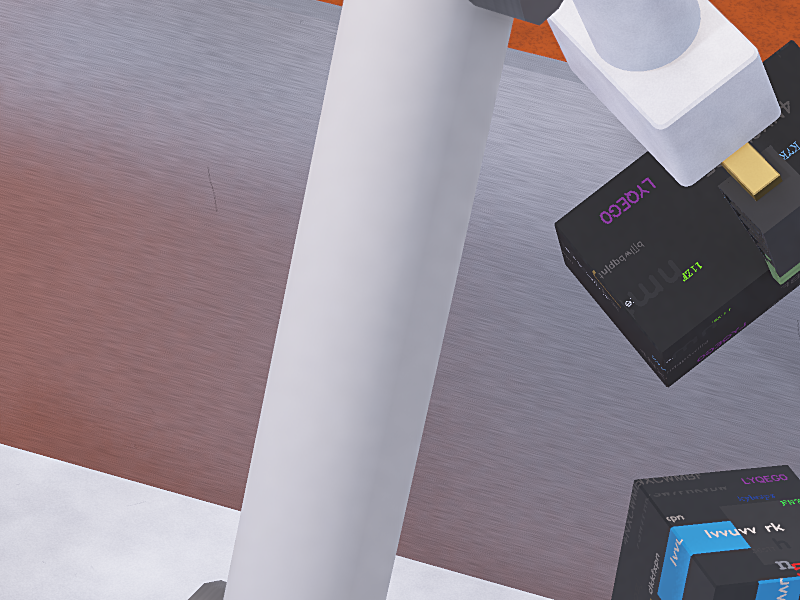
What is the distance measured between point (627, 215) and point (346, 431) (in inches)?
16.94

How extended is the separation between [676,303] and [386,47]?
0.459m

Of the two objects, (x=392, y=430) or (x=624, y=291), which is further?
(x=624, y=291)

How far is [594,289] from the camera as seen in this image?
1.519m

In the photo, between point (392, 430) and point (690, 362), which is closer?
point (392, 430)

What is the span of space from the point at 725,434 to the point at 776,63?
0.234 meters

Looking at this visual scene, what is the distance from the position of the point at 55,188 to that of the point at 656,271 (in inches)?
14.76

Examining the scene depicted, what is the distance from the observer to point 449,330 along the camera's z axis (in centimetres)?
167.4

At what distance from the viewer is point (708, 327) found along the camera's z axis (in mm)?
1487

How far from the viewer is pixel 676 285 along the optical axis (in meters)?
1.475

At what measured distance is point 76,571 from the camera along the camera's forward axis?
146.8 centimetres

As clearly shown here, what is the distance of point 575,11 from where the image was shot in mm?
1400

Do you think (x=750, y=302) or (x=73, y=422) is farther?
(x=73, y=422)

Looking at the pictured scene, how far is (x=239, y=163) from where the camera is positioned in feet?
5.473

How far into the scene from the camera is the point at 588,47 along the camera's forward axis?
4.555 ft

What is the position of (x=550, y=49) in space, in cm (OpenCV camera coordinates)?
(18.4, -30.7, 405.2)

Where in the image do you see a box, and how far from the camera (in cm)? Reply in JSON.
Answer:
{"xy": [680, 248], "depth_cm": 147.9}

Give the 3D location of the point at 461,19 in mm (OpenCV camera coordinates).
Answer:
(19, -88, 1035)
